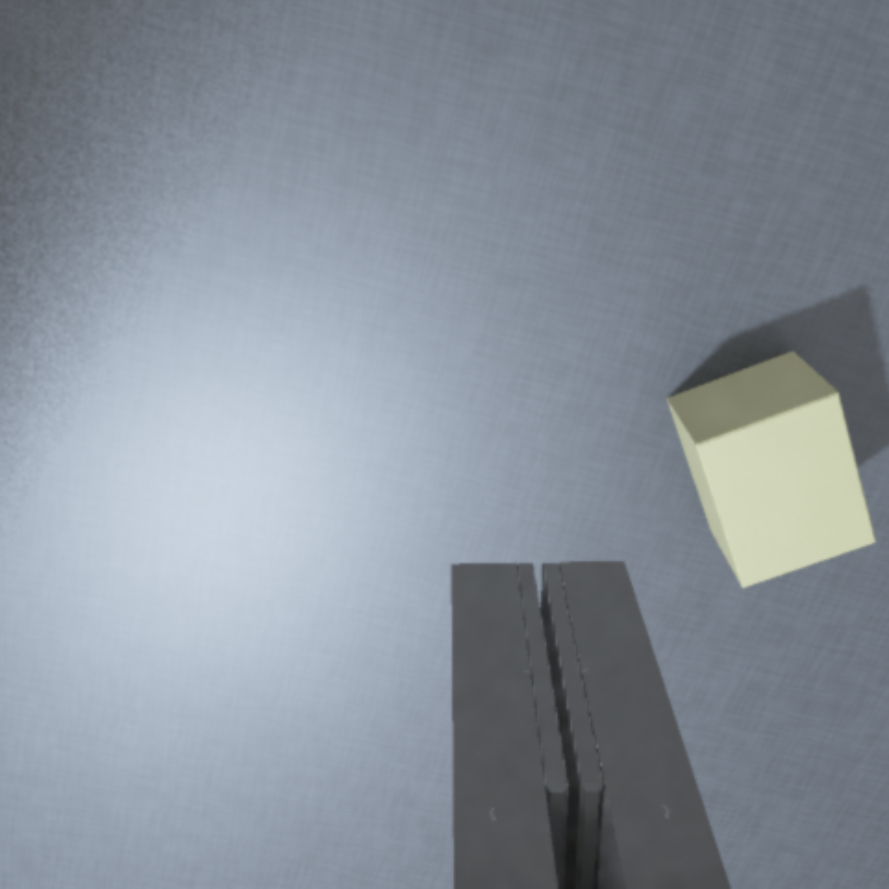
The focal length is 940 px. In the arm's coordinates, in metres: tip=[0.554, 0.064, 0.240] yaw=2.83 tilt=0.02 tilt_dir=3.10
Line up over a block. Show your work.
Block: at (773, 467)
Where the gripper would land: (476, 294)
Offset right in the picture ≈ 0.079 m
Offset up in the picture ≈ -0.041 m
Picture right, in the arm's axes = (cos(yaw), sin(yaw)) = (cos(2.83), sin(2.83)) = (-0.952, 0.307)
Picture up, in the arm's axes = (-sin(yaw), cos(yaw)) = (-0.307, -0.952)
Move = offset right · picture right + offset up · picture up = 0.079 · (-0.952, 0.307) + (-0.041) · (-0.307, -0.952) = (-0.063, 0.063) m
Target = tip + move = (0.554, 0.064) + (-0.063, 0.063) = (0.491, 0.127) m
Length of the move = √((-0.063)² + 0.063²) = 0.089 m
Lined up before the move (within 0.02 m)? 0.089 ≥ 0.02, so no
